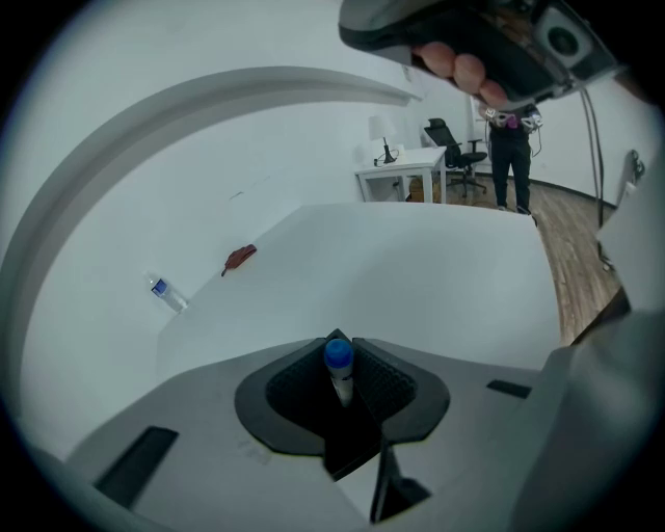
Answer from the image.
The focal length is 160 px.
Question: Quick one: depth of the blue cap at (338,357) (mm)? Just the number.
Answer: 87

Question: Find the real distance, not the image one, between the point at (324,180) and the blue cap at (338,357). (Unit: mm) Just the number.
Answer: 962

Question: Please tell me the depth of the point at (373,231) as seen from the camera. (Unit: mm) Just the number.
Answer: 410

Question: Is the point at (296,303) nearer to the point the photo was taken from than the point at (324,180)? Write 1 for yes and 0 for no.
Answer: 1

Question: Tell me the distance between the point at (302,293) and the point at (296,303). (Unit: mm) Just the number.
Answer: 27

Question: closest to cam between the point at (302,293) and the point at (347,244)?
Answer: point at (302,293)

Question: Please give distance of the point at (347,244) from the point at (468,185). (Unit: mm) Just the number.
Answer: 2964

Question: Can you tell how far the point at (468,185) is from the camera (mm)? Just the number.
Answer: 1977

